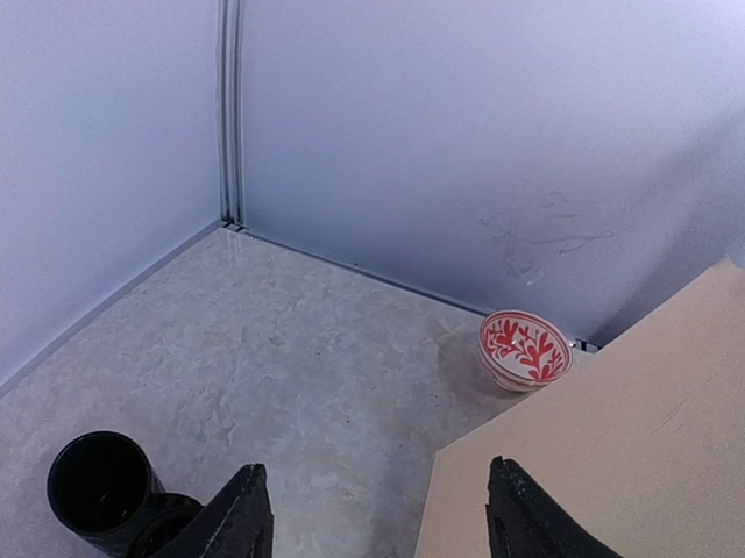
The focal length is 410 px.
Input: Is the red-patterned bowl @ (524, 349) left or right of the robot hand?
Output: right
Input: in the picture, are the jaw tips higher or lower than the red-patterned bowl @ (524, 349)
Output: lower
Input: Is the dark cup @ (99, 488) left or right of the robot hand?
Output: left
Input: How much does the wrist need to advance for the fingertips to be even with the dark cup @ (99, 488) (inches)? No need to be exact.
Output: 4 inches
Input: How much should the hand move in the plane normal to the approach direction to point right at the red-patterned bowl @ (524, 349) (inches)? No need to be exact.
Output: right 8 inches; down 8 inches
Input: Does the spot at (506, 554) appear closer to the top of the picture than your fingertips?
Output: no
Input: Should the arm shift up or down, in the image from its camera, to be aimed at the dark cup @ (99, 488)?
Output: down
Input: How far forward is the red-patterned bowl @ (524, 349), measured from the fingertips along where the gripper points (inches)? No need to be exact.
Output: 13 inches
